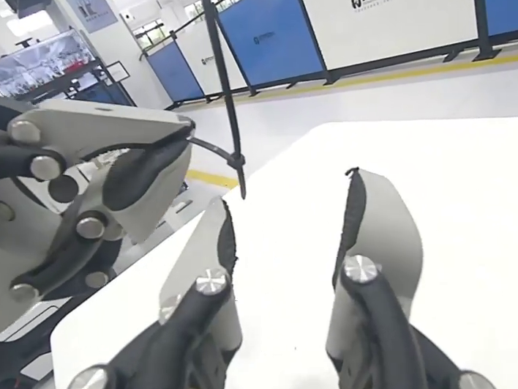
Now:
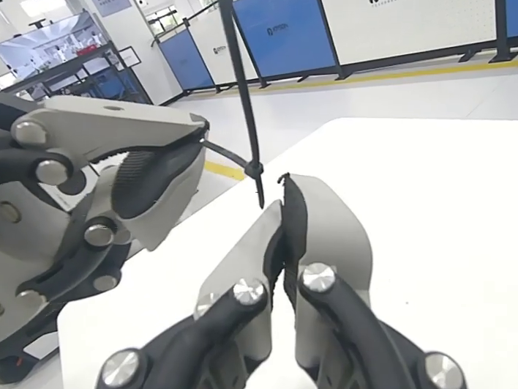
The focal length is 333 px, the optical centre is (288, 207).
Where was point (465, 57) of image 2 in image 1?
[449, 57]
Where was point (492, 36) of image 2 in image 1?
[474, 35]
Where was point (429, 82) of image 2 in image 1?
[416, 83]
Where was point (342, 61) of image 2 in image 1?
[329, 66]
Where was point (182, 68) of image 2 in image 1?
[171, 80]
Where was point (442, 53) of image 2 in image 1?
[426, 54]
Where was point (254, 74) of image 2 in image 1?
[243, 83]
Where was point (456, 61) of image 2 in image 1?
[441, 61]
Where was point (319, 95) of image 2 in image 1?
[308, 101]
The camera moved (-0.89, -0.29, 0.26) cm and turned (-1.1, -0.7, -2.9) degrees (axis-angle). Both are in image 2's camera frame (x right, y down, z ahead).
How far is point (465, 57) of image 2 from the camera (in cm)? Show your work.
Match in image 1: (449, 57)
Lens distortion: small
With the camera's turn undone = (449, 57) rotated by (1.1, 0.7, 2.9) degrees = (463, 57)
Parallax in x = 463 - 465 = -2 px, too small to triangulate
Depth ~ 229.0 cm
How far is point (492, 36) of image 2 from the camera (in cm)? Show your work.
Match in image 1: (474, 35)
Lens distortion: small
With the camera's turn undone = (474, 35) rotated by (1.1, 0.7, 2.9) degrees = (490, 36)
Parallax in x = 490 - 492 = -2 px, too small to triangulate
Depth ~ 213.3 cm
